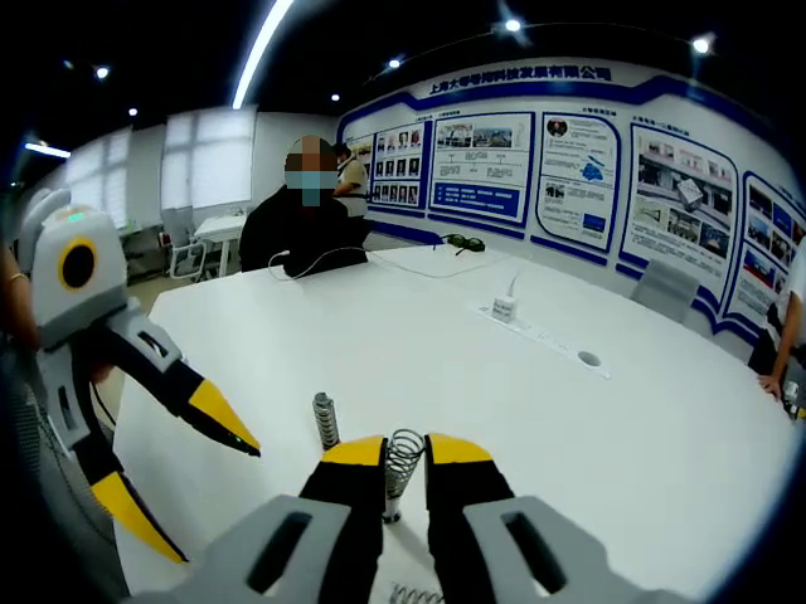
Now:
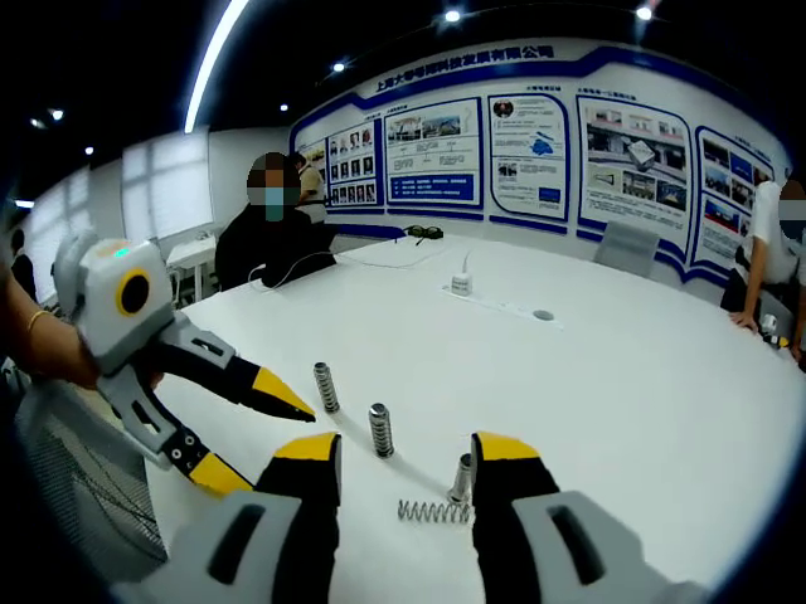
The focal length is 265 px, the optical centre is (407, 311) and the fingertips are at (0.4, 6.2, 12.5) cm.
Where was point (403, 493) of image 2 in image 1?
[401, 575]
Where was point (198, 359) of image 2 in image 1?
[139, 355]
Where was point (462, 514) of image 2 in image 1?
out of view
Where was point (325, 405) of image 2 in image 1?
[323, 442]
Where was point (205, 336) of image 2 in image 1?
[154, 331]
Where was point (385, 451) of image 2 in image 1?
[392, 515]
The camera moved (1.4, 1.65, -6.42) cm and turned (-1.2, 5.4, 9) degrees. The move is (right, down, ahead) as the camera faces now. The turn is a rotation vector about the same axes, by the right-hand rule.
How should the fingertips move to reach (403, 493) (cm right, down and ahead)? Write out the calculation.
Match in image 1: (401, 575)
Lens distortion: too large to triangulate
Depth ~ 17.1 cm
Right of the camera ~ -0.3 cm
Down from the camera ~ 14.2 cm
From the fingertips = (right, down, depth) - fingertips = (-0.3, 14.2, 17.1) - (0.4, 6.2, 12.5) = (-0.7, 8.0, 4.6) cm
Between the fingers? no
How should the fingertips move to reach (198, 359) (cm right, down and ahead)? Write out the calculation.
Match in image 1: (139, 355)
Lens distortion: too large to triangulate
Depth ~ 13.4 cm
Right of the camera ~ -13.9 cm
Down from the camera ~ 3.2 cm
From the fingertips = (right, down, depth) - fingertips = (-13.9, 3.2, 13.4) - (0.4, 6.2, 12.5) = (-14.3, -3.0, 0.9) cm
Between the fingers? no
